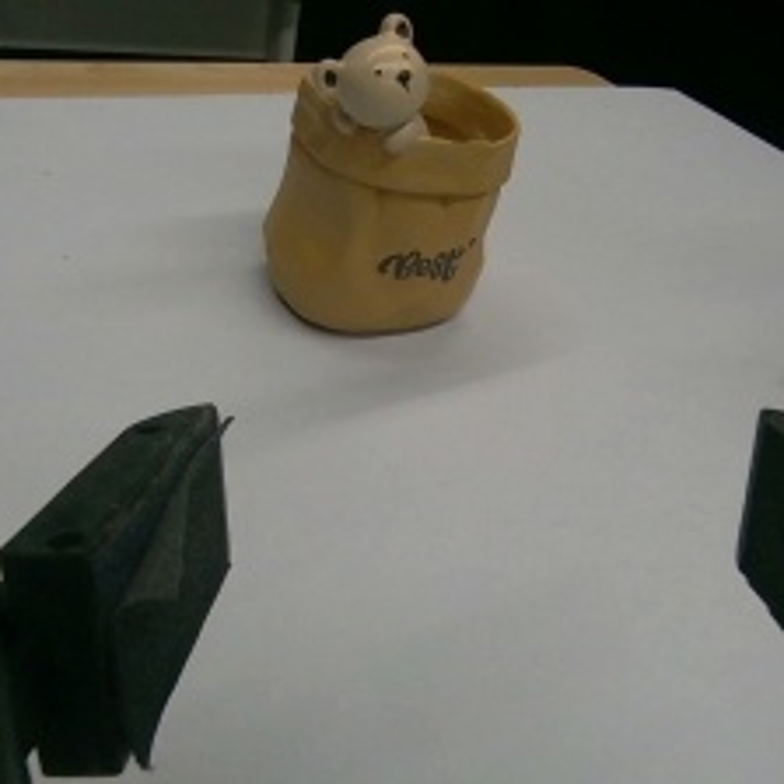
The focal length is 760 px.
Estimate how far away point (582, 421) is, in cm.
28.2
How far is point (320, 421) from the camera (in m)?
0.248
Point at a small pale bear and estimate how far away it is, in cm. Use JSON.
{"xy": [376, 82], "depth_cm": 21.7}
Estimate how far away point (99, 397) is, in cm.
23.3
